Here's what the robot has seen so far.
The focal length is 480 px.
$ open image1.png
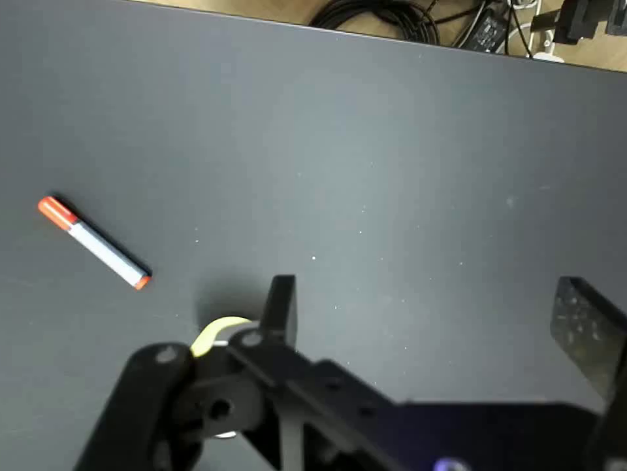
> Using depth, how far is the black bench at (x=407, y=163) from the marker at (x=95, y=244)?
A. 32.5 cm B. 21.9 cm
A. 32.5 cm
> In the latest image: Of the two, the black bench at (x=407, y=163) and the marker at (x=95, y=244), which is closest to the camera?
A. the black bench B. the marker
A. the black bench
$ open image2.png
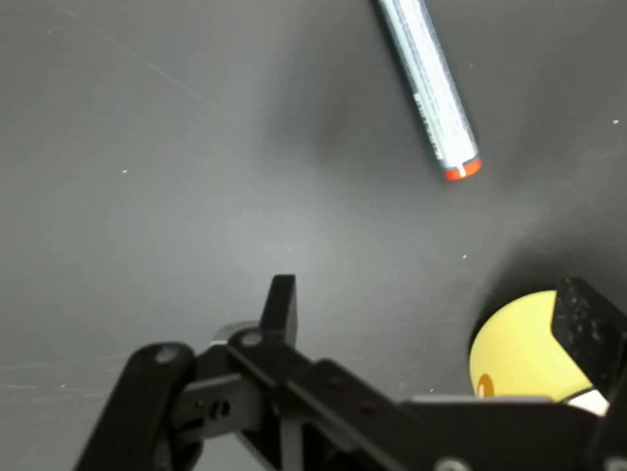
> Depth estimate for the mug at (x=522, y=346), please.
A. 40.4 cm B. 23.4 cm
B. 23.4 cm
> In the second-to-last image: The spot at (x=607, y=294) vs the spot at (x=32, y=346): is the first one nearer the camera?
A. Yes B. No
A. Yes
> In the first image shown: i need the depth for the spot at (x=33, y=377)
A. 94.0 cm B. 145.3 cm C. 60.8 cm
C. 60.8 cm
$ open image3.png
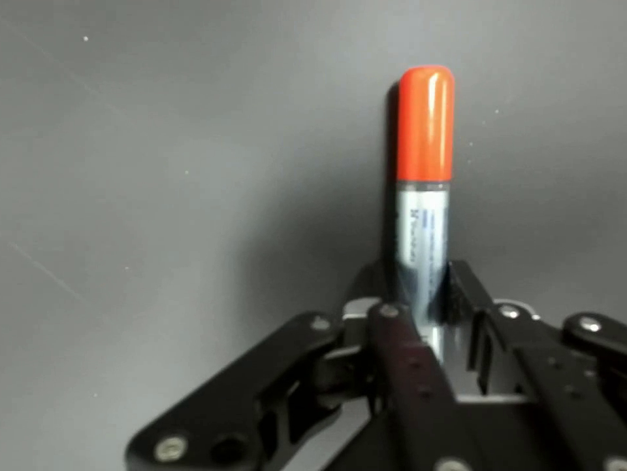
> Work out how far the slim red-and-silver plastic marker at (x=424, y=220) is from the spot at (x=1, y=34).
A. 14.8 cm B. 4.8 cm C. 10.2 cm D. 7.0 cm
A. 14.8 cm
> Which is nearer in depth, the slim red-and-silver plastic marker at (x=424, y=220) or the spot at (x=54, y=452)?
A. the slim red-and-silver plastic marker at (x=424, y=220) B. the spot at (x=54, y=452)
A. the slim red-and-silver plastic marker at (x=424, y=220)
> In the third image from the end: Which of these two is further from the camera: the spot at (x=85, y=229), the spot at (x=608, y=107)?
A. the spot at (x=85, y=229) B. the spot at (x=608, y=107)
A. the spot at (x=85, y=229)
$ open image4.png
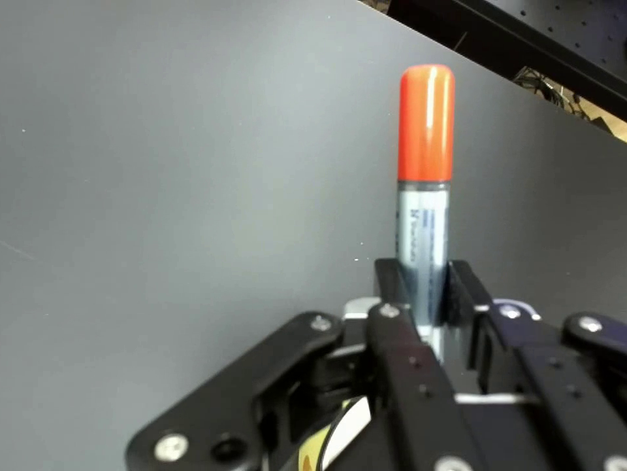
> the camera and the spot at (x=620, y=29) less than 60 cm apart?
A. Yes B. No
A. Yes
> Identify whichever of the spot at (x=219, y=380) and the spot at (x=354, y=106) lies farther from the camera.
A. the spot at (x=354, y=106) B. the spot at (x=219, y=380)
A. the spot at (x=354, y=106)
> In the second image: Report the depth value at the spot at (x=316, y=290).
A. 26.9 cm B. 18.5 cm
A. 26.9 cm
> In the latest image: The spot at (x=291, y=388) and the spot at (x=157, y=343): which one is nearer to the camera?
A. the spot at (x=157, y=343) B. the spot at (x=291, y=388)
B. the spot at (x=291, y=388)
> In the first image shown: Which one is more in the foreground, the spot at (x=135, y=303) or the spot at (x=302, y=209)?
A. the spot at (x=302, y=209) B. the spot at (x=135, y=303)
A. the spot at (x=302, y=209)
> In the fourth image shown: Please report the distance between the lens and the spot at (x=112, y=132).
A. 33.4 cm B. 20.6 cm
A. 33.4 cm
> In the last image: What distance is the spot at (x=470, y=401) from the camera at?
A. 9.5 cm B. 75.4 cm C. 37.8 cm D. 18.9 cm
A. 9.5 cm
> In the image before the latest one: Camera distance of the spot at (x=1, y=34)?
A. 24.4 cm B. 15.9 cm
B. 15.9 cm
